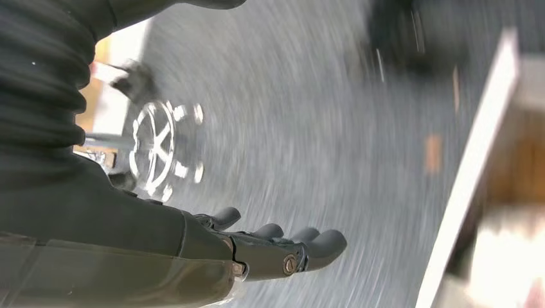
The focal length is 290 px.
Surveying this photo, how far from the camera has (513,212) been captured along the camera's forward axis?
351 mm
